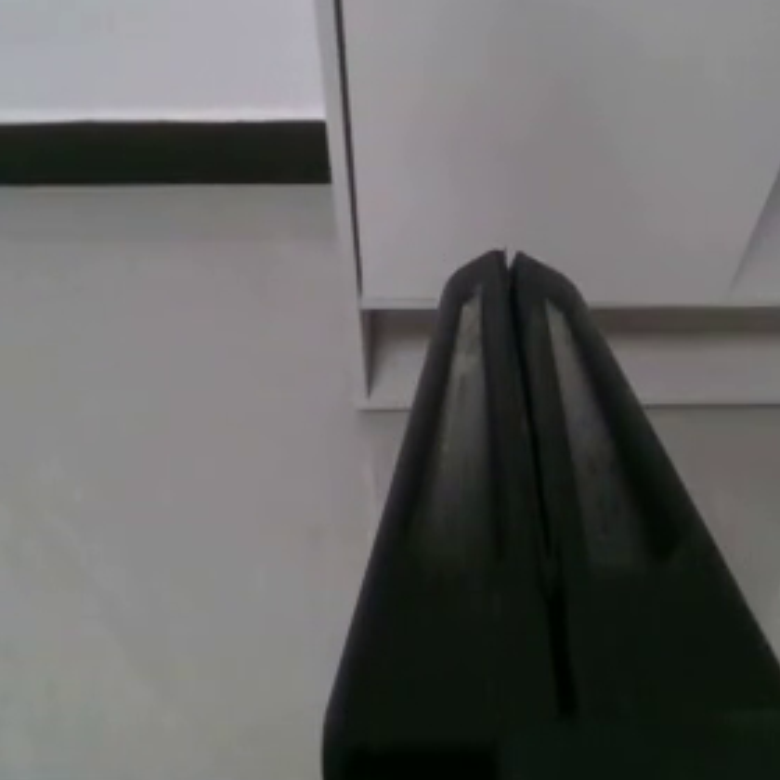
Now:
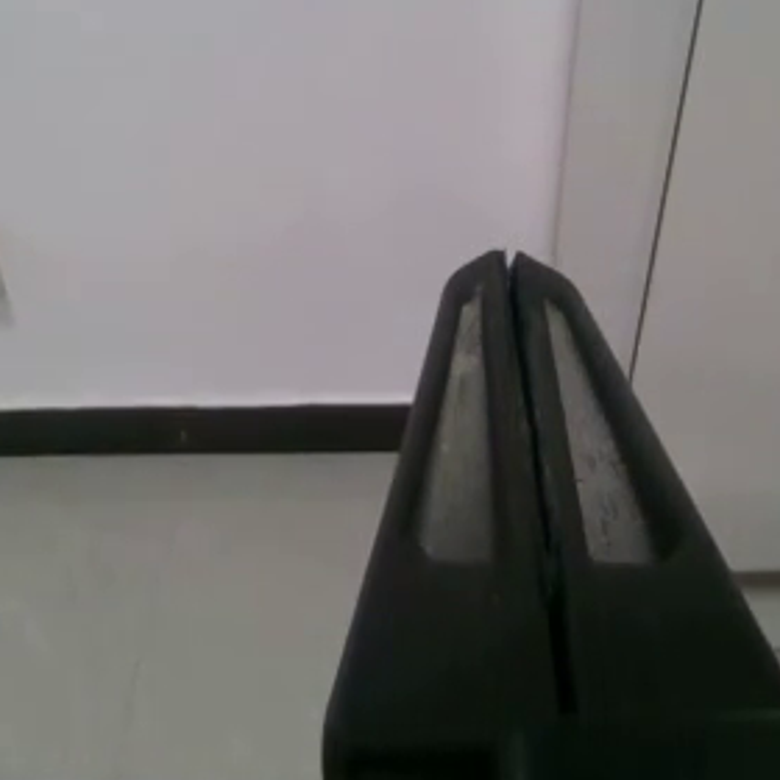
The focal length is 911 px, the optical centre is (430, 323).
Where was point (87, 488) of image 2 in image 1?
out of view
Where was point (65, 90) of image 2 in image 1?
out of view
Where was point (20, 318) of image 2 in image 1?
out of view
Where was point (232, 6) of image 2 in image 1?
out of view
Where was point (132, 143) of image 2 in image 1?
out of view
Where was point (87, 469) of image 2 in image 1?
out of view
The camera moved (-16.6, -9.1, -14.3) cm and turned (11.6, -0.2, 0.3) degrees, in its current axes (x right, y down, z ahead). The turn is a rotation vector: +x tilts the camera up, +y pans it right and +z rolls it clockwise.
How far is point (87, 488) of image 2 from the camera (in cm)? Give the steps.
Same point in image 1: out of view, so can't triangulate
Estimated depth ≈ 88.8 cm
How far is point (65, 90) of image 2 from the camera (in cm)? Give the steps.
Same point in image 1: out of view, so can't triangulate
Estimated depth ≈ 68.8 cm
